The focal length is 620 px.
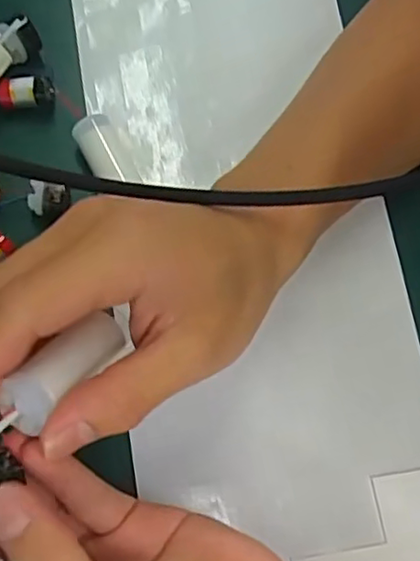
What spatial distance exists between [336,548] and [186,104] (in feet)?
0.79

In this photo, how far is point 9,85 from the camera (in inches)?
13.08

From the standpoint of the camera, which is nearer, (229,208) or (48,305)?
(48,305)

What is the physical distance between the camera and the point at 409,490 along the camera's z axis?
297mm

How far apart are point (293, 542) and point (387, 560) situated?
44 millimetres

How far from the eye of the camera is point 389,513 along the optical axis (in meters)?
0.29

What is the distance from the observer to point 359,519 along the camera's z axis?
11.49 inches

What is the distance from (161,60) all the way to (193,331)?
204 mm

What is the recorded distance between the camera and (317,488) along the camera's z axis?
29.4cm

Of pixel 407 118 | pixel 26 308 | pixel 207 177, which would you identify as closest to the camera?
pixel 26 308

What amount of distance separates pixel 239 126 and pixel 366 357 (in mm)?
142

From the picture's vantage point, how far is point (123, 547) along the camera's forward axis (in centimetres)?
22.0

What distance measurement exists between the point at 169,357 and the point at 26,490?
0.202 feet

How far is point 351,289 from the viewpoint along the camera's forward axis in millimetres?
311

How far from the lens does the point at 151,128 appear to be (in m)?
0.35

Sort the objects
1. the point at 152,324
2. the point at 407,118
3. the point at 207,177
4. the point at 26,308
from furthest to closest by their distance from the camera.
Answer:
the point at 207,177 → the point at 407,118 → the point at 152,324 → the point at 26,308

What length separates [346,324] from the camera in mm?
311

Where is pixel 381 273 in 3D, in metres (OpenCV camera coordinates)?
(0.083, -0.002, 0.313)

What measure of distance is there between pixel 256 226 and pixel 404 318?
0.12 m

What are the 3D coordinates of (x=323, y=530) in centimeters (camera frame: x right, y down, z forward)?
(5.3, 11.7, 28.9)

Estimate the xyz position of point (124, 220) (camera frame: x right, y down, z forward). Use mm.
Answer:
(-27, -19, 198)

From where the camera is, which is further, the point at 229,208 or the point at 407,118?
the point at 407,118

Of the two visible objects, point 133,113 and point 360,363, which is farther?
point 133,113
